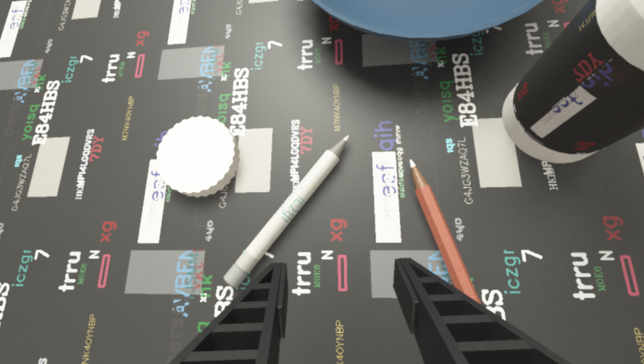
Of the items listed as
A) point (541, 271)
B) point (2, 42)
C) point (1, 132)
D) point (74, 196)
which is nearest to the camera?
point (541, 271)

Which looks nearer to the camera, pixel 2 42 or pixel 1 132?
pixel 1 132

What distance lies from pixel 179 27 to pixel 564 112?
10.50 inches

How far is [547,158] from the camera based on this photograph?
20.1cm

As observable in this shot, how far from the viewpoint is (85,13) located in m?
0.273

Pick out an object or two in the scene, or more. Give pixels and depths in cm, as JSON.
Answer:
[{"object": "cap", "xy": [198, 157], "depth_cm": 21.4}, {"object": "bottle", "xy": [595, 77], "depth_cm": 14.1}, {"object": "pencil", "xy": [442, 235], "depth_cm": 19.0}, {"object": "pen", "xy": [284, 215], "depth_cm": 20.0}]

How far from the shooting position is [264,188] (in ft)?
0.710

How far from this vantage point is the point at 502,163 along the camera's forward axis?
0.207 meters

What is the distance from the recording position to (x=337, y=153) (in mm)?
209

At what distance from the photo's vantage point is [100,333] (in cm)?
19.9

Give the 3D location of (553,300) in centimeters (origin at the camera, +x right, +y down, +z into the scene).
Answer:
(12.6, 6.5, 18.4)

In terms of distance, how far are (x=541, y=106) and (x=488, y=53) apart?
0.072 meters

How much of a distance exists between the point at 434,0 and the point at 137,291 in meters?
0.284

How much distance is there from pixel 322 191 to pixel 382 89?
0.272 ft

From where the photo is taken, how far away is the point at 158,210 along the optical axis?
8.61 inches

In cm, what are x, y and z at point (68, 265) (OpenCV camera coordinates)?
(-16.9, 5.6, 21.3)

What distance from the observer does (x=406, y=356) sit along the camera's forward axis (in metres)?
0.182
